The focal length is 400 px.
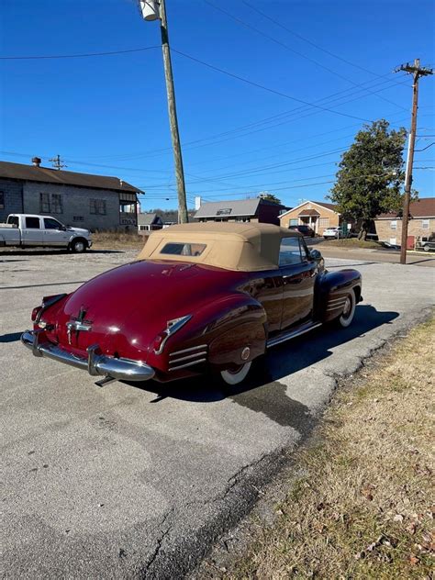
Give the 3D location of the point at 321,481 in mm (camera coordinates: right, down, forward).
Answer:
(658, 1210, 2533)

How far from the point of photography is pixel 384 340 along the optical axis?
586 cm

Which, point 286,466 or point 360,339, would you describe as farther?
point 360,339

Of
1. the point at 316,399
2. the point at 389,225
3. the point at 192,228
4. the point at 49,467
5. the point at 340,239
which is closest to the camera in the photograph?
the point at 49,467

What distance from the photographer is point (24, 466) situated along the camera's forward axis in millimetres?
2619

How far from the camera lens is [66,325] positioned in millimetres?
3643

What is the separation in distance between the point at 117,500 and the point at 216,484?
602mm

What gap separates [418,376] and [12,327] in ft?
17.7

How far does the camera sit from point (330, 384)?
13.6 feet

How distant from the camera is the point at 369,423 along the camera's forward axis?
3.26 m

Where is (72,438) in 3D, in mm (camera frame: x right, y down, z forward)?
(-1080, 1101, 2977)

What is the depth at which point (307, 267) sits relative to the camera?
521 centimetres

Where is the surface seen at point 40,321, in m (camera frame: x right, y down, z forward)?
(-1.74, 0.31, 3.94)

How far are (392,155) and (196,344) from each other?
123ft

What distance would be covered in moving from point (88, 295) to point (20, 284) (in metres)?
6.71

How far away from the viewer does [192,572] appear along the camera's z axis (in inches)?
74.1

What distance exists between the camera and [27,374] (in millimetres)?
4160

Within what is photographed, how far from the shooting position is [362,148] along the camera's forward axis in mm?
35375

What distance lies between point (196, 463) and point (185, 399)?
100cm

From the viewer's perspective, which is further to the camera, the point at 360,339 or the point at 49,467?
the point at 360,339

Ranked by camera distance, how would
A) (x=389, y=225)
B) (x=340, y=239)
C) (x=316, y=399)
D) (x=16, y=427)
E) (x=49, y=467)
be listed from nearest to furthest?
(x=49, y=467)
(x=16, y=427)
(x=316, y=399)
(x=340, y=239)
(x=389, y=225)

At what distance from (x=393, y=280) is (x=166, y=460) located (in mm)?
12297

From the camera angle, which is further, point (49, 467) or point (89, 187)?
point (89, 187)
